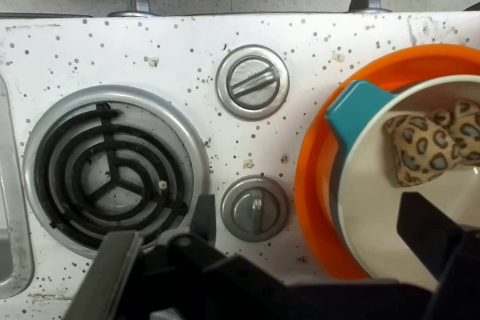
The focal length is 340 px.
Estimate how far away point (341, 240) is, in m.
0.19
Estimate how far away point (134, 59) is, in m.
0.24
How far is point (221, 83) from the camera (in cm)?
24.4
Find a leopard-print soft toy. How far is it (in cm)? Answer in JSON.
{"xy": [428, 150], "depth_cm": 20.0}
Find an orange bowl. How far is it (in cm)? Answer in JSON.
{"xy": [418, 64], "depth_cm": 19.3}
